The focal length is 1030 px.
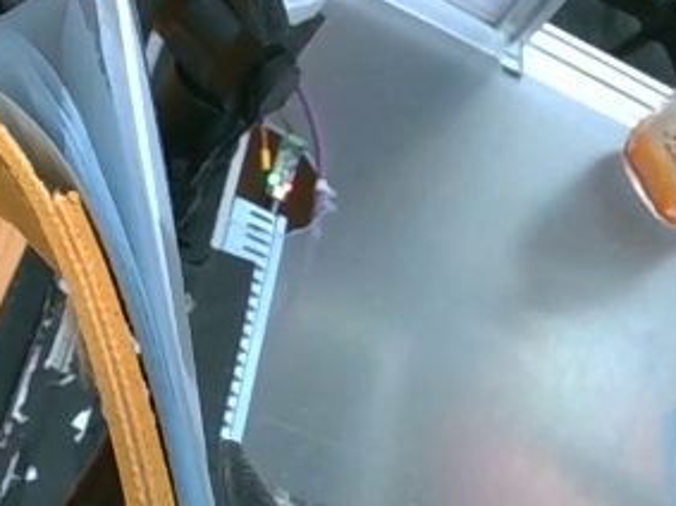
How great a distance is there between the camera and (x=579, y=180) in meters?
0.903

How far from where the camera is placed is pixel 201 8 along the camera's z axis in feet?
1.914

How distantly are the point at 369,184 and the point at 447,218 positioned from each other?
67 mm

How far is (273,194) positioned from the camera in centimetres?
71.6

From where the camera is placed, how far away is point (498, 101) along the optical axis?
90.9 cm

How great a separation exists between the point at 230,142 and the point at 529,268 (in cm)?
26.3

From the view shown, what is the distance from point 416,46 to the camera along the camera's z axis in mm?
898

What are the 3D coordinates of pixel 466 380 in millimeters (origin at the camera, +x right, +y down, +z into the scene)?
(84, 87, 708)

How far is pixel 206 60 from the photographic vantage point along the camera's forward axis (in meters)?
0.599

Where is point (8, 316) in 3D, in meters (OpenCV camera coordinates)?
(-0.186, 0.035, 0.563)

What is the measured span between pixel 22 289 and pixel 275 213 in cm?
19.6

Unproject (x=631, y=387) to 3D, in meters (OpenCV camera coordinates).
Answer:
(0.212, 0.100, 0.789)

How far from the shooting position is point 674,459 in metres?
0.769

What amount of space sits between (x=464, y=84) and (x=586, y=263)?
18.2 cm

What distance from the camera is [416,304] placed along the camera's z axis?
72.5 centimetres

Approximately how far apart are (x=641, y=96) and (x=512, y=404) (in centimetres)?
42.5

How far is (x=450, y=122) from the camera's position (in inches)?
33.85

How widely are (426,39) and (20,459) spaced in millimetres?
540
